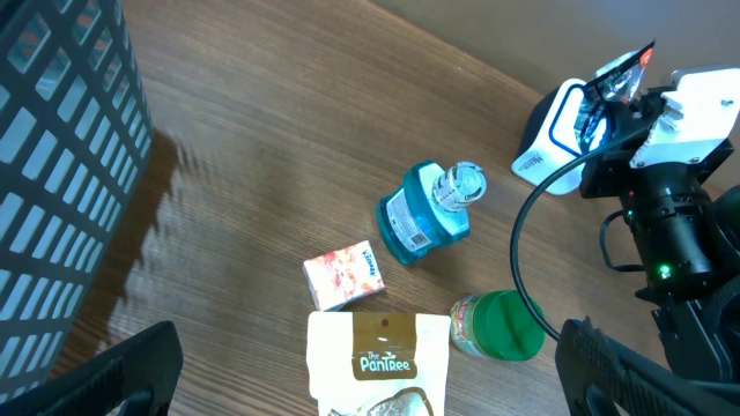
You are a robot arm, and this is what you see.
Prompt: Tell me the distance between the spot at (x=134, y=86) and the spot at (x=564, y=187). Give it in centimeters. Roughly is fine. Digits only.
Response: 49

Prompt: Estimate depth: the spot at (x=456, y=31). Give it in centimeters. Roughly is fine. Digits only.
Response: 54

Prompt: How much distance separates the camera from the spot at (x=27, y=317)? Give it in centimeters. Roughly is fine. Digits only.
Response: 23

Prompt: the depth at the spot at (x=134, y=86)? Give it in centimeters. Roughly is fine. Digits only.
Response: 28

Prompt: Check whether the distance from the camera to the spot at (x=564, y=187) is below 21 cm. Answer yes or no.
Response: no

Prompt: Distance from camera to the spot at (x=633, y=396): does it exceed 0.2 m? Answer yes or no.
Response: no

